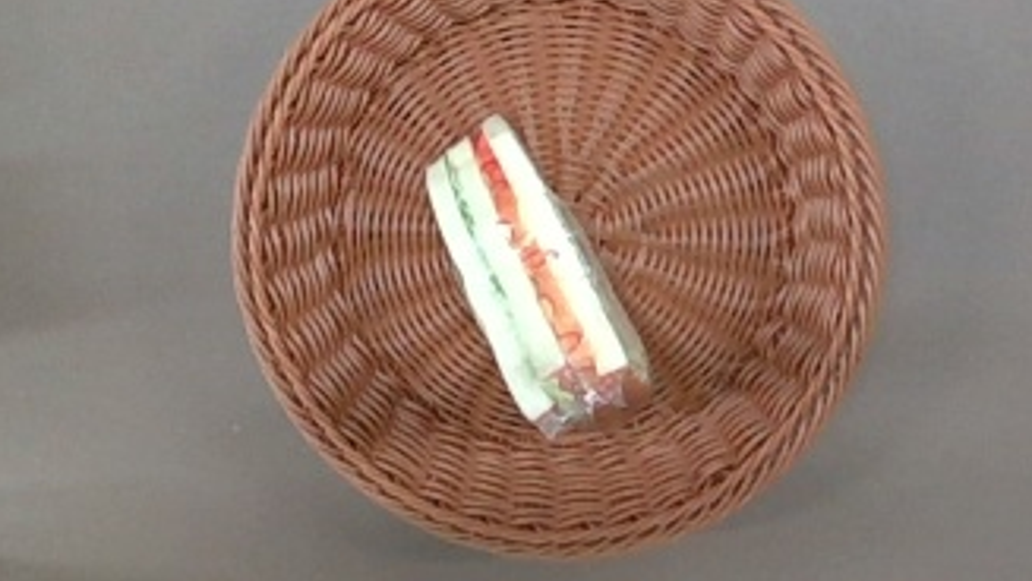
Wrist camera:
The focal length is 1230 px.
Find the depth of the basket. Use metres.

roughly 0.579 metres

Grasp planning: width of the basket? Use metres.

roughly 0.291 metres

